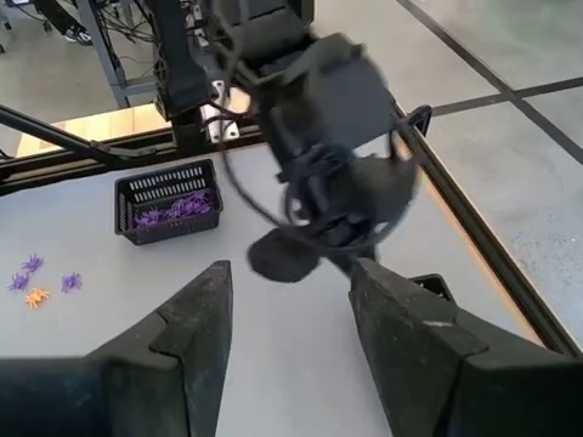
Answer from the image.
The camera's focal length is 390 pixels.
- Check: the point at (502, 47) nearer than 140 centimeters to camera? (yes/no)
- no
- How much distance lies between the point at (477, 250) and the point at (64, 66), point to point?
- 2.691 meters or so.
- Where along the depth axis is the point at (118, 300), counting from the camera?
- The camera is 0.508 meters from the point at (118, 300).
